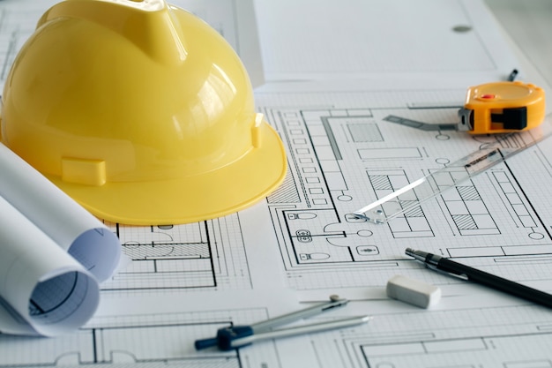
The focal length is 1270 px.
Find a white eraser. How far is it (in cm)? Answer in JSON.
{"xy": [413, 291], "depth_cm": 96.1}
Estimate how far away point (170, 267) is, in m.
0.995
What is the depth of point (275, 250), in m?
1.023
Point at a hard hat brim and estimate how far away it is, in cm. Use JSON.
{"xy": [188, 191], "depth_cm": 106.6}
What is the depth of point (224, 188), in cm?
107.9
